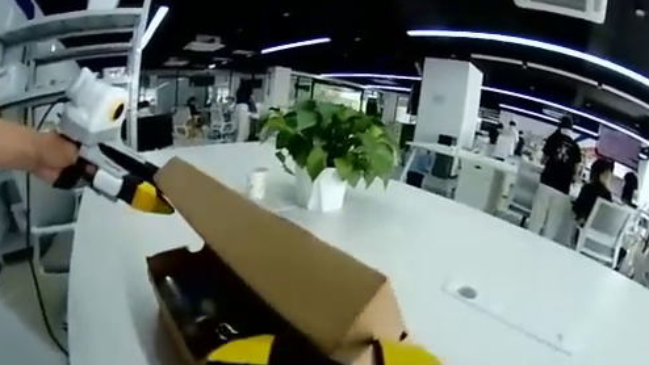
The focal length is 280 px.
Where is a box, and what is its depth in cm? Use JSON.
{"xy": [309, 284], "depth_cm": 11.5}
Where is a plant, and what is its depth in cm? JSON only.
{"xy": [325, 134], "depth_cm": 63.9}
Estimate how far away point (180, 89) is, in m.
5.521
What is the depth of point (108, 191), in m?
0.207
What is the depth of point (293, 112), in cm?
66.8
